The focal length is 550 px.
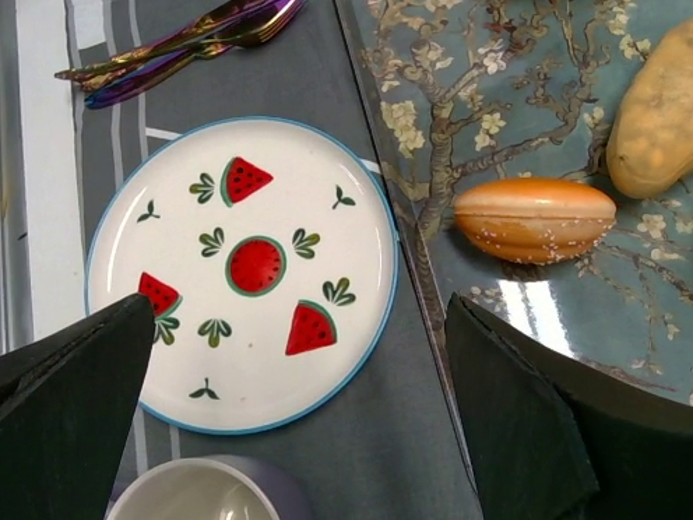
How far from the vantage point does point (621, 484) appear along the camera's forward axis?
70 millimetres

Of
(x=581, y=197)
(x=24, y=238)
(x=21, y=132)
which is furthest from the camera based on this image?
(x=21, y=132)

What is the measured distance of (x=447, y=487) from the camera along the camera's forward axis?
29.9 cm

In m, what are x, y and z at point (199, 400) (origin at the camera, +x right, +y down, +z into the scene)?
(-0.090, 0.085, 0.330)

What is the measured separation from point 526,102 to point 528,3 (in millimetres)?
80

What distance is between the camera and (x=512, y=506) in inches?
4.14

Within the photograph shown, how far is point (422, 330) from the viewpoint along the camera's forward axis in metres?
0.33

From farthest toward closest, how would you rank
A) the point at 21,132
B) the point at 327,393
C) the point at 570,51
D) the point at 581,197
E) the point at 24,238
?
1. the point at 21,132
2. the point at 24,238
3. the point at 570,51
4. the point at 327,393
5. the point at 581,197

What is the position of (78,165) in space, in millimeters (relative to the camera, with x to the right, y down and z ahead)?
(-202, -71, 402)

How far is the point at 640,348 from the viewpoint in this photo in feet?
1.02

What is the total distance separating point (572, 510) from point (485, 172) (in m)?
0.29

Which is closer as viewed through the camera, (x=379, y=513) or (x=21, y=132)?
(x=379, y=513)

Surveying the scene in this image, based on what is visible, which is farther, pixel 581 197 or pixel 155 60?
pixel 155 60

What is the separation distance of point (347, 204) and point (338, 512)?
18.3cm

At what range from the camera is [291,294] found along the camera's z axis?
1.129ft

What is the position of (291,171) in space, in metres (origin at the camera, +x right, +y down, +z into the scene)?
(-0.037, -0.060, 0.367)

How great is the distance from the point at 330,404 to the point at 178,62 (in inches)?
11.08

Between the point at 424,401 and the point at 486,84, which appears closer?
the point at 424,401

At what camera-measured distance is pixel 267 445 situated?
32.0 centimetres

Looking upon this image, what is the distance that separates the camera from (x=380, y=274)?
33.3cm

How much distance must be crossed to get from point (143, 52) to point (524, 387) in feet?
1.37

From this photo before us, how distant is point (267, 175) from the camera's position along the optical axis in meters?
0.37

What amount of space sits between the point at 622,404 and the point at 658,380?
0.27 metres
